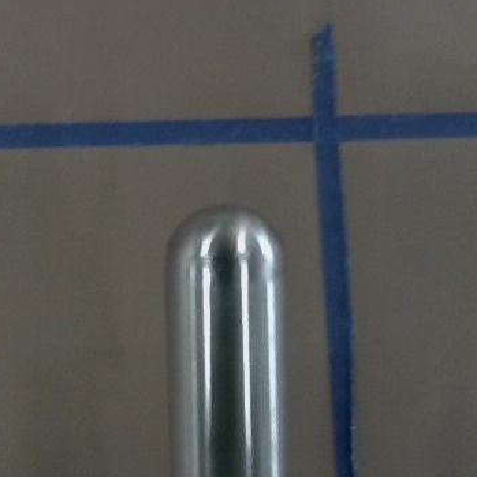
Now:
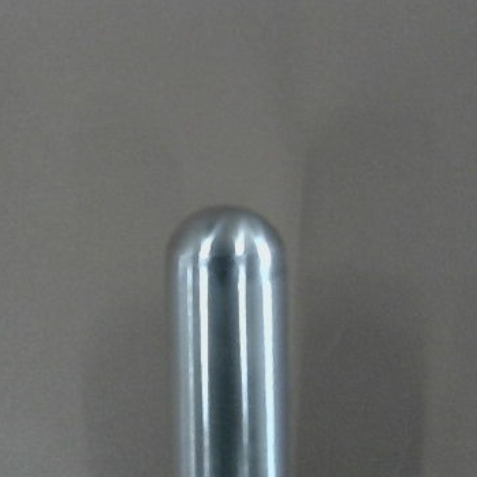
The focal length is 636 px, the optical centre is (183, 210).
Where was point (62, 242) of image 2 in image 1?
out of view
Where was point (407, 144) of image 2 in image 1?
[130, 258]
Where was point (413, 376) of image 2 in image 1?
[142, 423]
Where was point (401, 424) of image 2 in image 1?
[135, 460]
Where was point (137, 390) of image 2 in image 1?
out of view
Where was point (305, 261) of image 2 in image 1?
[64, 343]
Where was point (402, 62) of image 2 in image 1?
[124, 203]
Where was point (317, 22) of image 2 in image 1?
[67, 177]
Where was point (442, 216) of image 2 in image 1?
[155, 307]
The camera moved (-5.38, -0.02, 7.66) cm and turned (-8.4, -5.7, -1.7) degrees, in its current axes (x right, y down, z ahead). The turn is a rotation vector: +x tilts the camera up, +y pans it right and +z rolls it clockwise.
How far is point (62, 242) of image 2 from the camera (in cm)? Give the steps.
In image 1: out of view, so can't triangulate
Depth ≈ 17.6 cm
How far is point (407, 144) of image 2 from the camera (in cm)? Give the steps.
In image 1: (130, 258)
Lens distortion: small
Without the rotation = (130, 258) rotated by (8.4, 5.7, 1.7) degrees = (193, 164)
Parallax in x = 193 - 407 = -214 px
Pixels from centre = 193 - 183 = 10 px
Depth = (focal length * move right - pixels from centre * move ahead) / parallax = (636 * (-5.38) - 10 * 7.66) / (-214) = (-3421.68 - 76.6) / (-214) = -3498.28 / (-214) = 16.3 cm
